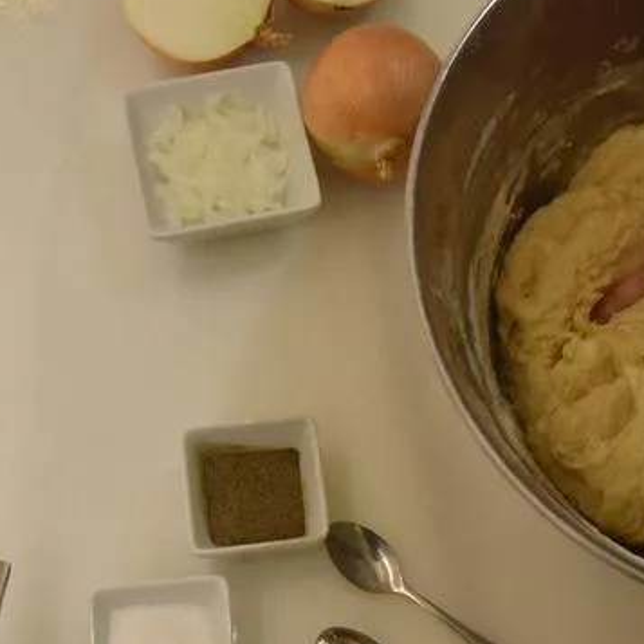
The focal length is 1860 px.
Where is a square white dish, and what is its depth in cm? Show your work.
Location: (190, 96)
Edges: (128, 138), (312, 150)
Span in pixels = √((312 - 128)² + (150 - 138)²) = 184 px
True span ≈ 9.0 cm
Distance = focal length · true span / span in pixels = 1860 · 9.0 / 184 = 91.0 cm
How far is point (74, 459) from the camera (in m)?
0.89
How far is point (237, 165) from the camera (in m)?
0.91
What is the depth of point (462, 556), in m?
0.88
